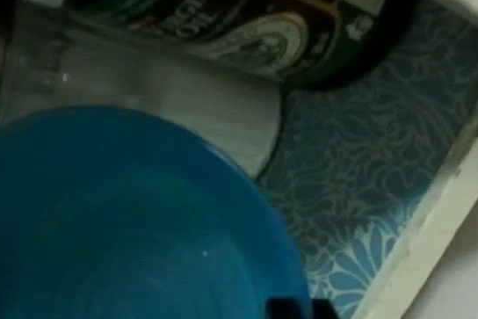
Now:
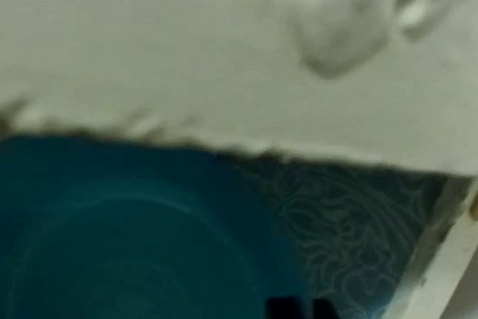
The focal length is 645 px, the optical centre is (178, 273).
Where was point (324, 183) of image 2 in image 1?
[376, 90]
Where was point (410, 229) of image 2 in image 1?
[451, 127]
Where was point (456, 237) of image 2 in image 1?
out of view
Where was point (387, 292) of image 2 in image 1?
[424, 183]
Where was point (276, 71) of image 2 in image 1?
out of view
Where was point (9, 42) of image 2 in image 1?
out of view
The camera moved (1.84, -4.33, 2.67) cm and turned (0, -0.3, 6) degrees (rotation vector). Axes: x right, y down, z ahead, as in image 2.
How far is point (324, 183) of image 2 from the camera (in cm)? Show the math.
Match in image 1: (376, 90)
Lens distortion: small
Corrected for the turn = (376, 90) rotated by (0, 0.3, -6) degrees = (359, 70)
Parallax in y = 70 - 183 = -113 px
Pixels from centre = 70 - 273 = -203 px
Depth = (focal length * move down - pixels from centre * move ahead) / parallax = (645 * (-4.33) - (-203) * 2.67) / (-113) = (-2792.85 - (-542.01)) / (-113) = -2250.84 / (-113) = 19.9 cm
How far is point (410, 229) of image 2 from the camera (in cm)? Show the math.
Match in image 1: (451, 127)
Lens distortion: small
Corrected for the turn = (451, 127) rotated by (0, 0.3, -6) degrees = (438, 99)
Parallax in y = 99 - 229 = -130 px
Pixels from centre = 99 - 273 = -174 px
Depth = (focal length * move down - pixels from centre * move ahead) / parallax = (645 * (-4.33) - (-174) * 2.67) / (-130) = (-2792.85 - (-464.58)) / (-130) = -2328.27 / (-130) = 17.9 cm
